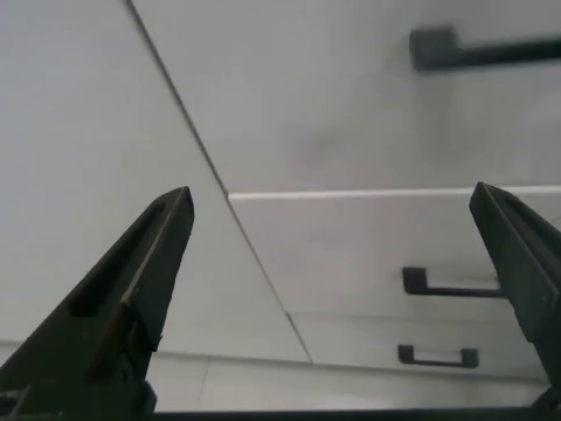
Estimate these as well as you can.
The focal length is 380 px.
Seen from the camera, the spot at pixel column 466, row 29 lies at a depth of 18 centimetres.
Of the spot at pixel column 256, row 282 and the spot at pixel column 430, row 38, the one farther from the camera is the spot at pixel column 256, row 282.
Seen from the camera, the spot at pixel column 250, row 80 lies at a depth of 23 centimetres.
